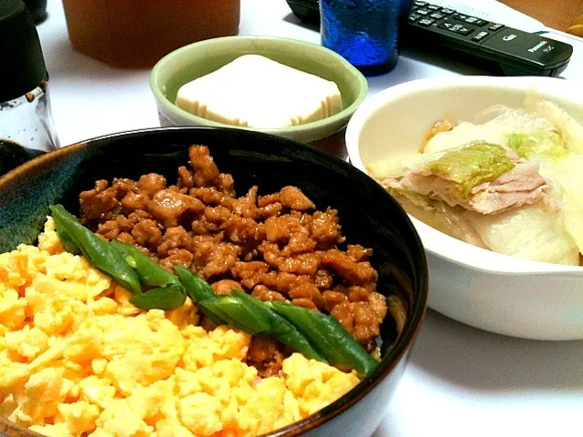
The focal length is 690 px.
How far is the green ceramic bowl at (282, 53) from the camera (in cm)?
40.0
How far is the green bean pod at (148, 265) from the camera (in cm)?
27.0
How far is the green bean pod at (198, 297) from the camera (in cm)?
26.7
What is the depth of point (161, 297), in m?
0.262
